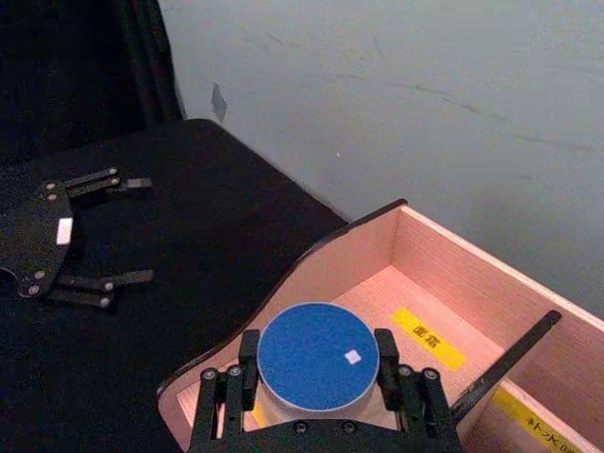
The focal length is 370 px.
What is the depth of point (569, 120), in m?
0.22
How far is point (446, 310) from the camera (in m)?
0.25
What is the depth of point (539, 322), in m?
0.18
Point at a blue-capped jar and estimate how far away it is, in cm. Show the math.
Location: (317, 356)
Opposite edges: (258, 357), (378, 357)
Apparent size = 378 - 258 = 120 px
Real size ~ 4.6 cm
Depth = focal length * real size / apparent size = 370 * 4.6 / 120 = 14.2 cm
